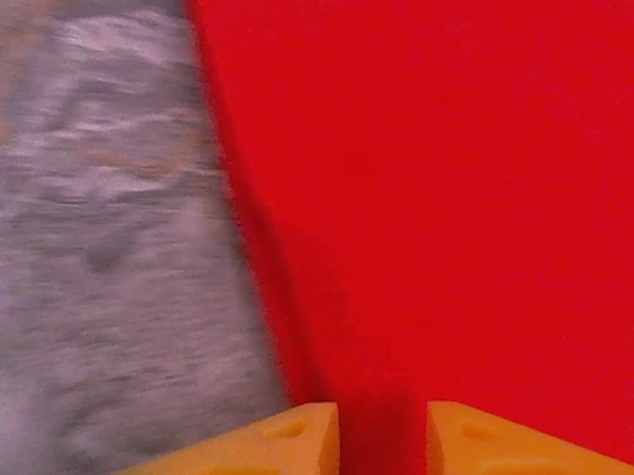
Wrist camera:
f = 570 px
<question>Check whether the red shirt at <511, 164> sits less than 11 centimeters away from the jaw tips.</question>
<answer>Yes.</answer>
